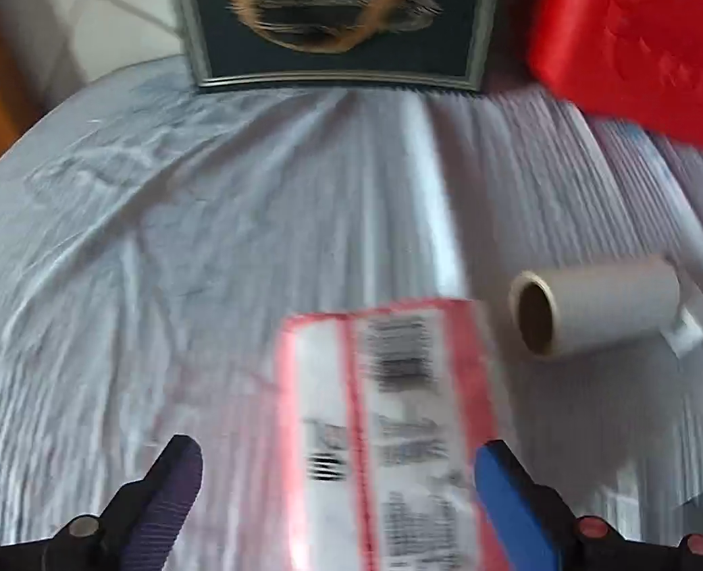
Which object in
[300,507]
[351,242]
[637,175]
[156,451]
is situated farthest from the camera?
[637,175]

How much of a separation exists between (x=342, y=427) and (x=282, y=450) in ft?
0.18

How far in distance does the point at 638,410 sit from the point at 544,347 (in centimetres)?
7.7

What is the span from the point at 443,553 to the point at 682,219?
0.34m

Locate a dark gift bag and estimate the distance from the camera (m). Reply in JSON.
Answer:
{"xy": [335, 11], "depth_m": 0.292}

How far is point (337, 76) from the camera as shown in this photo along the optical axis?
0.35 meters

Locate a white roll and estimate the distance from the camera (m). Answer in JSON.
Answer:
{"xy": [595, 307], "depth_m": 0.184}

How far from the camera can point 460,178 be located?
28.6 centimetres

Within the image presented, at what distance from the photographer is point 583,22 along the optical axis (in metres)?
0.26

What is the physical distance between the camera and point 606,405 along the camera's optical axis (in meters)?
0.19

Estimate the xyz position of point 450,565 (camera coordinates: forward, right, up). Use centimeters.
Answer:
(11.4, 3.5, -9.4)

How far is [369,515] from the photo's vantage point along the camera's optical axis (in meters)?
0.12

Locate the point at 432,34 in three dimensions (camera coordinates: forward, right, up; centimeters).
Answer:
(30.5, 7.0, 21.6)

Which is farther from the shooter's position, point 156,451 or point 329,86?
point 329,86

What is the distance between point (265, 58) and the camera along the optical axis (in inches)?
13.10

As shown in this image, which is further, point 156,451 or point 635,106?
point 635,106

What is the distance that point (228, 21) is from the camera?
299 mm

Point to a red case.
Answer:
[654, 20]

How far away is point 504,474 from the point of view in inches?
3.63

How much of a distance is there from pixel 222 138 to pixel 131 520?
0.31m
